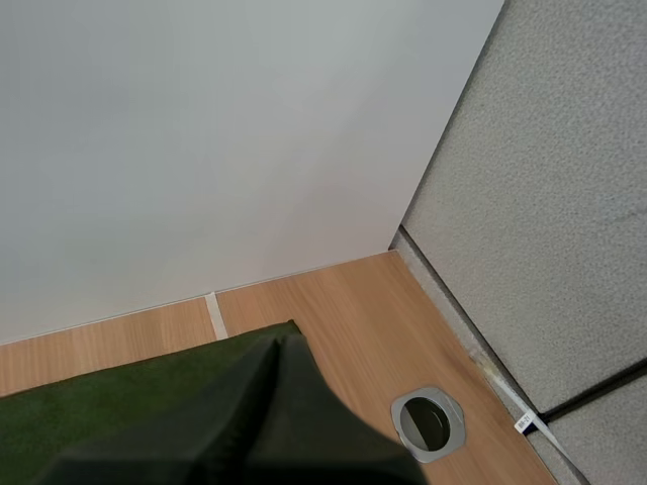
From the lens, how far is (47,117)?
0.238m

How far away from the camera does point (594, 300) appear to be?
13.21 inches

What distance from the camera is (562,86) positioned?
314mm

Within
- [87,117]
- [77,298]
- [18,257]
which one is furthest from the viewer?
[77,298]

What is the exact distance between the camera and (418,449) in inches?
15.71

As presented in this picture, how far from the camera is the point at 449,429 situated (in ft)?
1.378

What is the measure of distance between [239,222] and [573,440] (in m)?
0.402

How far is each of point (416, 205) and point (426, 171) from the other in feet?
0.172

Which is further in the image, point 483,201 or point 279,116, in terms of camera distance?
point 483,201

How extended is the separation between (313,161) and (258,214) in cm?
7.8

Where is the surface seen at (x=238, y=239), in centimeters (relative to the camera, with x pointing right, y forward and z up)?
(-9.4, 41.1, 0.7)

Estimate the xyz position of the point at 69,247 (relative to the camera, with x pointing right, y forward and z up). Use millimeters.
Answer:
(-211, 317, 0)

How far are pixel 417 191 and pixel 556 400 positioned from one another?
0.922ft

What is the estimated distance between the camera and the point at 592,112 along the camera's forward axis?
300mm

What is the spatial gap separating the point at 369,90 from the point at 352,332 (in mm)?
278

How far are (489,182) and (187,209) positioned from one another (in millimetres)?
298

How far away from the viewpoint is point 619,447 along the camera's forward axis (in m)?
0.352

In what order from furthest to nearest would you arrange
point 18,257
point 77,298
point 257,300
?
point 257,300, point 77,298, point 18,257

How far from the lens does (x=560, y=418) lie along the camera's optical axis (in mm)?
399

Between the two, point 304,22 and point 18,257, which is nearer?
point 304,22

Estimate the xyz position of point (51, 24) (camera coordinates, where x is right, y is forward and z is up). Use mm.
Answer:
(-147, 206, 118)

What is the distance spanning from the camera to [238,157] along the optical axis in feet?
1.075

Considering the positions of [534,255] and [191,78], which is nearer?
[191,78]
